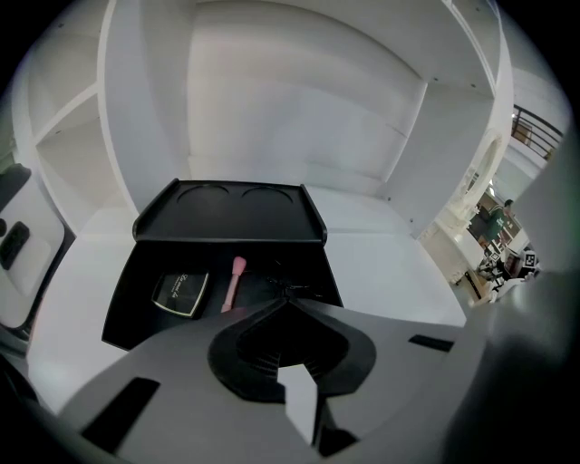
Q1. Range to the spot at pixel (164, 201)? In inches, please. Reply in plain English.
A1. The range from the camera to the spot at pixel (164, 201) is 6.3 inches.

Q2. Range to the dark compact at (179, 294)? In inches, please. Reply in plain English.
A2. The range from the camera to the dark compact at (179, 294) is 4.9 inches.

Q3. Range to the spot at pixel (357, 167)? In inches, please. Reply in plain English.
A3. The range from the camera to the spot at pixel (357, 167) is 15.9 inches.

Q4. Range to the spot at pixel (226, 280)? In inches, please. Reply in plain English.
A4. The range from the camera to the spot at pixel (226, 280) is 6.6 inches.

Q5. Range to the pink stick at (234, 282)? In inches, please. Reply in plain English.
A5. The range from the camera to the pink stick at (234, 282) is 6.3 inches.

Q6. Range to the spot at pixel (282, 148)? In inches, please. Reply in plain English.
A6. The range from the camera to the spot at pixel (282, 148) is 13.2 inches.

